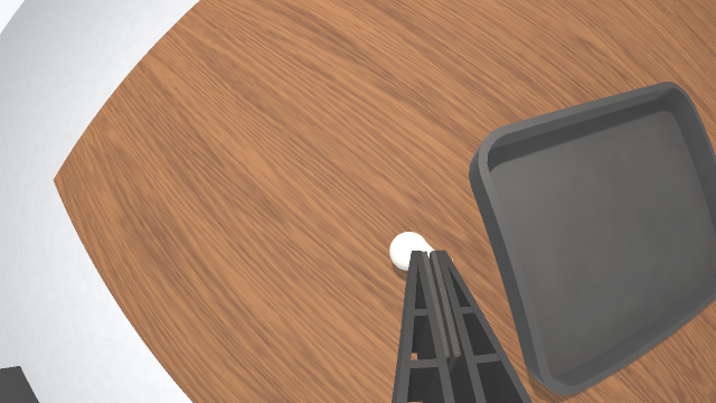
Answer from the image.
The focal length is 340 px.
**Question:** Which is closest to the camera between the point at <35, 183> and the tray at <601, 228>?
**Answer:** tray at <601, 228>

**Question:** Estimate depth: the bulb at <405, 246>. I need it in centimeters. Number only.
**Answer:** 26.5

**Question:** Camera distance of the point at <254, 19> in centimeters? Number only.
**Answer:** 36.5

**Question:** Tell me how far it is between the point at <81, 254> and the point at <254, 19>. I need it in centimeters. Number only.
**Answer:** 150.5

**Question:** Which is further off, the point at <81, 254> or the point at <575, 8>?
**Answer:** point at <81, 254>

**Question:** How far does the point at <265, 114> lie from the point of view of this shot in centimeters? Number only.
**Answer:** 33.6

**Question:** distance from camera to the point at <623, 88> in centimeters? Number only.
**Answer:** 30.1

